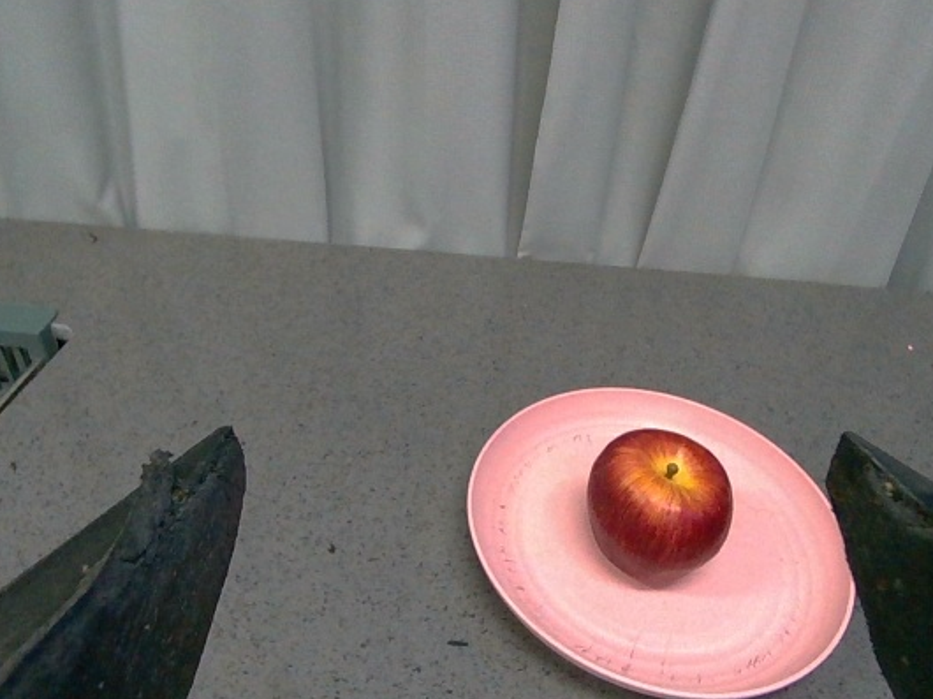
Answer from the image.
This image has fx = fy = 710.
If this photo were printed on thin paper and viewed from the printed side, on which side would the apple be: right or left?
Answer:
Right
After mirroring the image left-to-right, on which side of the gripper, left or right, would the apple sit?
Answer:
Left
